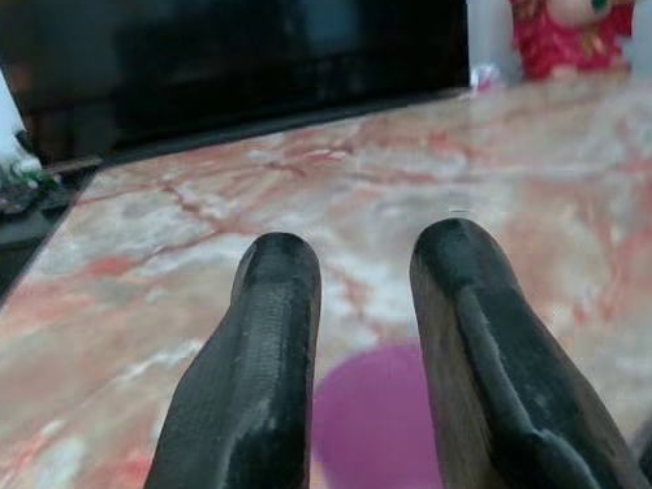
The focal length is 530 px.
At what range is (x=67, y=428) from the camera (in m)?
0.327

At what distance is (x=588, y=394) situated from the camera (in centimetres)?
6.4

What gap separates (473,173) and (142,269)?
36.0cm

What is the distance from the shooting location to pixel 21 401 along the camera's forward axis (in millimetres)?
358

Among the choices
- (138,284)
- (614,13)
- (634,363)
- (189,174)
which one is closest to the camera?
(634,363)

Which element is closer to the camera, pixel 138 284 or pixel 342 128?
pixel 138 284

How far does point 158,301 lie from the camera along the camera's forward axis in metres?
0.444

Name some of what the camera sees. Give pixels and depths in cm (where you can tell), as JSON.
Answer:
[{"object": "table", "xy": [531, 182], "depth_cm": 52.9}, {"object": "dark screen", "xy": [207, 25]}]

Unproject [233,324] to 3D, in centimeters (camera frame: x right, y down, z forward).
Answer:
(-1.3, 1.1, 7.4)

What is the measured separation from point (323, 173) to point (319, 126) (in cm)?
21.4

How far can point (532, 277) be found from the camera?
0.386 metres

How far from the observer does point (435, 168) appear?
1.971ft

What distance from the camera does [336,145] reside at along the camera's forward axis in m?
0.742

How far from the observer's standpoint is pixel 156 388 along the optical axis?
1.137ft

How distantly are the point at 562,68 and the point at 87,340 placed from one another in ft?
3.929

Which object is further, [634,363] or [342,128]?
[342,128]

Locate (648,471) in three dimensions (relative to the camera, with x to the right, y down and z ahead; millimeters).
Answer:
(127, 89, 206)

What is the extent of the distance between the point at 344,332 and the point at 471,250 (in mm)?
283
